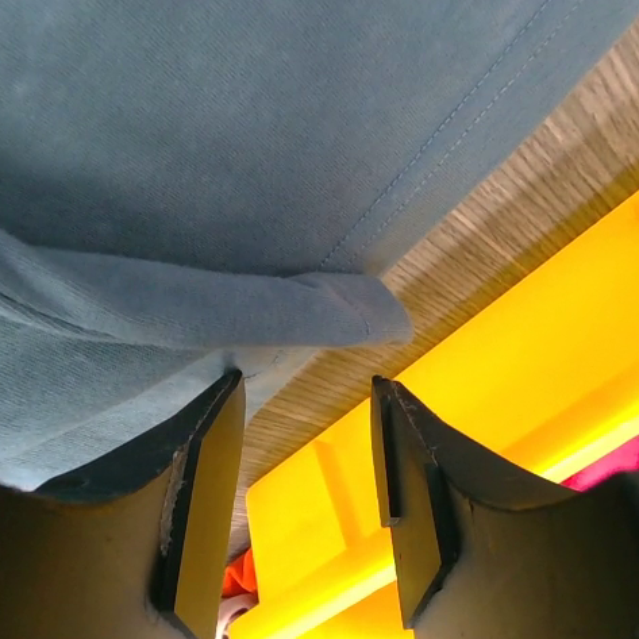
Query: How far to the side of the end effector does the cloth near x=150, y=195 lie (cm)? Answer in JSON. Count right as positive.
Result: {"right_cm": -3.5}
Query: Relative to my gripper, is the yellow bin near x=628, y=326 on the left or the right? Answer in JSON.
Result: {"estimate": "right"}
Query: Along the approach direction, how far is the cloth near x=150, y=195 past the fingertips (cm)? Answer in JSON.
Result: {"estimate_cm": 1.6}
